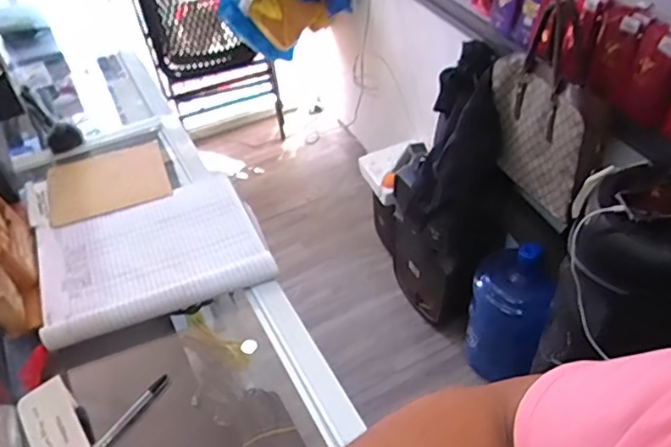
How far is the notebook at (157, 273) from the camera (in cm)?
66.6
